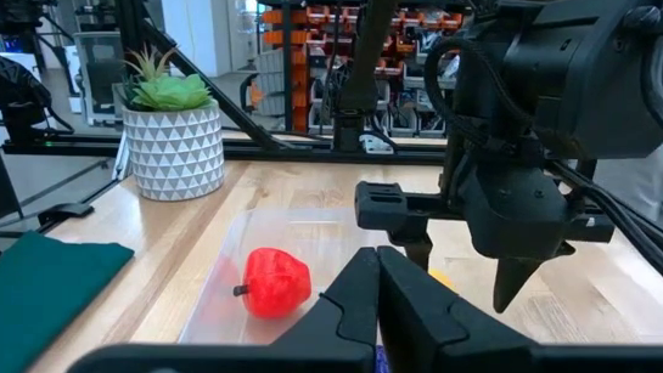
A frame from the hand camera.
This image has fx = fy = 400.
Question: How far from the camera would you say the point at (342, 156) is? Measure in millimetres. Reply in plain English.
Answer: Looking through the camera, the point at (342, 156) is about 728 mm away.

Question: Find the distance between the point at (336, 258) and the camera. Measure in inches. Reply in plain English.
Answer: From where the picture was taken, the point at (336, 258) is about 17.3 in away.

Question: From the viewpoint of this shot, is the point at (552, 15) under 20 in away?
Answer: yes

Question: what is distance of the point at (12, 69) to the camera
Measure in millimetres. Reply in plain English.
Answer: The distance between the lens and the point at (12, 69) is 686 mm.

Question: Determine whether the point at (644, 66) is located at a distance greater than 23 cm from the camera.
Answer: no

